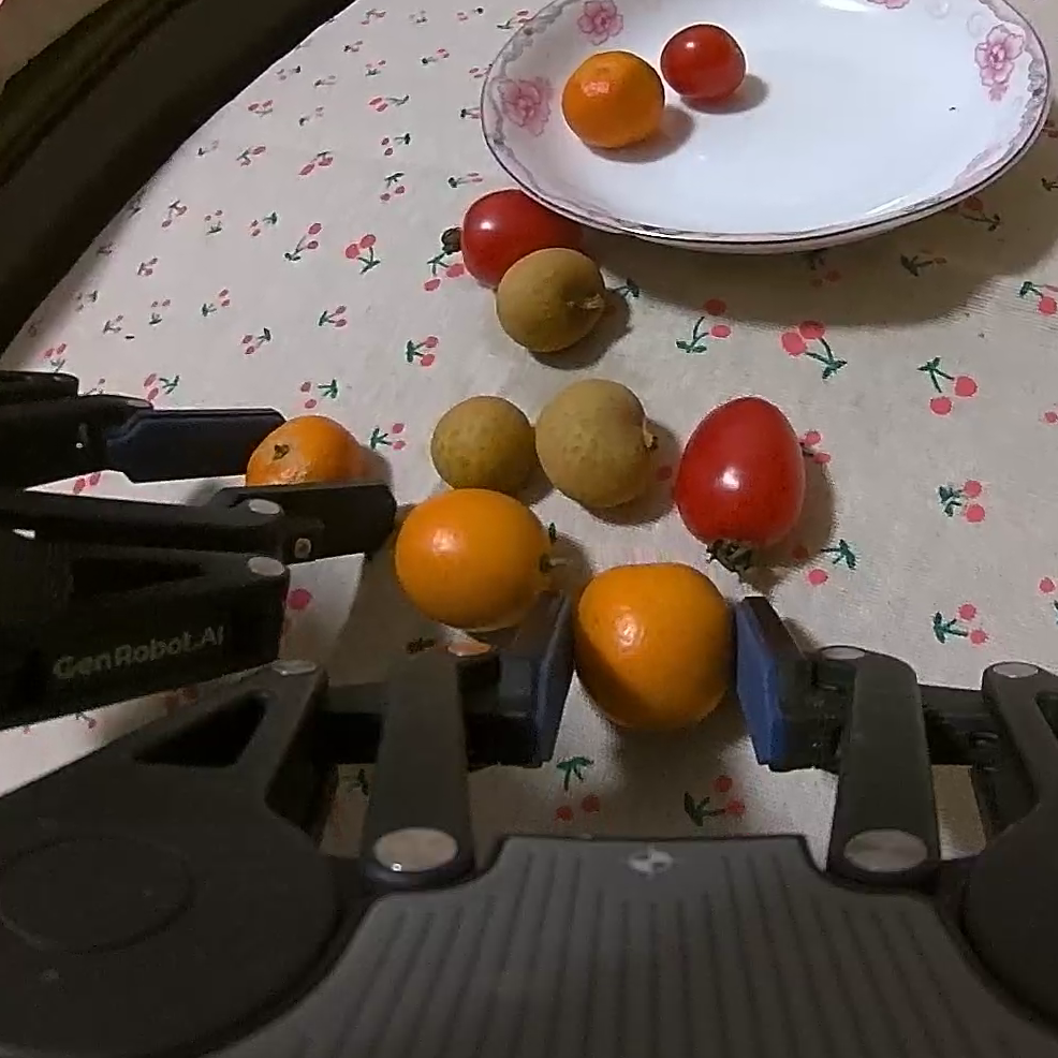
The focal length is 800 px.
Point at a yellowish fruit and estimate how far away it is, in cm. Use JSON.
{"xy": [650, 623], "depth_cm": 13.5}
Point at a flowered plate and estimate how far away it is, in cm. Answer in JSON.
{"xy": [895, 86], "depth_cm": 25.6}
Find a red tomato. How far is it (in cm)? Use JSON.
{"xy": [704, 67], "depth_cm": 25.1}
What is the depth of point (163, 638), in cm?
11.0
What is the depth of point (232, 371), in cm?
24.9
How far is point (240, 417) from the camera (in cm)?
20.2
